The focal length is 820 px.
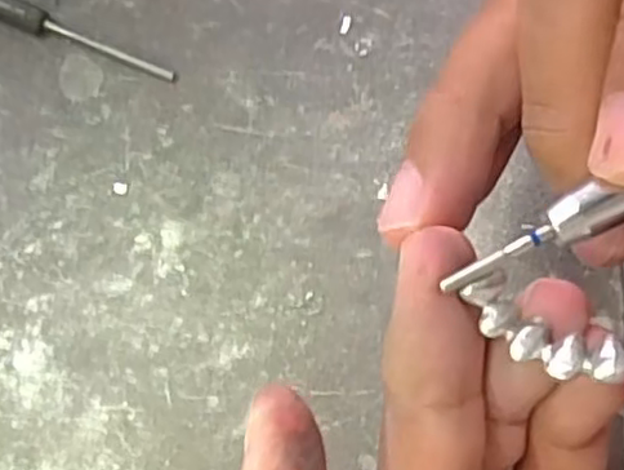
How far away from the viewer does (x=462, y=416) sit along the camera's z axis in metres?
0.124

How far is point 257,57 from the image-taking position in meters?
0.195

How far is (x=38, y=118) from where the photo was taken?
191mm

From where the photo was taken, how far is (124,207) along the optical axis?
186 mm

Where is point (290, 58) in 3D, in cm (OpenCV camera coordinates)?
(-0.5, -4.2, 19.5)

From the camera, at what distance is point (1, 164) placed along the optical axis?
188mm

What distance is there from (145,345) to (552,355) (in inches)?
3.74

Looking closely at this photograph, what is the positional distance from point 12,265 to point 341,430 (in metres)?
0.082

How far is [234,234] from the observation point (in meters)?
0.185

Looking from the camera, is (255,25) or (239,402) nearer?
(239,402)

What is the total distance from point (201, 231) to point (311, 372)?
0.132ft

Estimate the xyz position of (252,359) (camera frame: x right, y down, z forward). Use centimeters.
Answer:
(-1.3, 2.7, 17.8)

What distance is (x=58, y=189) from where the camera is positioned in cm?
18.7

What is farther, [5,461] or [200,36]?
[200,36]

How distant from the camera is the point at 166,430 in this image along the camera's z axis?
0.573 ft

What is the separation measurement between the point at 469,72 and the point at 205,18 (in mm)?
88

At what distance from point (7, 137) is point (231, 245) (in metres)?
0.059

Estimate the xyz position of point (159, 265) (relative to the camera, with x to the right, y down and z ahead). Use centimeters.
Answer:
(-3.4, 0.7, 18.3)

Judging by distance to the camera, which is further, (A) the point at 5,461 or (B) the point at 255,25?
(B) the point at 255,25

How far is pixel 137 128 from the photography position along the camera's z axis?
0.190m

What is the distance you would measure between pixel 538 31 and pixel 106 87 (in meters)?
0.109
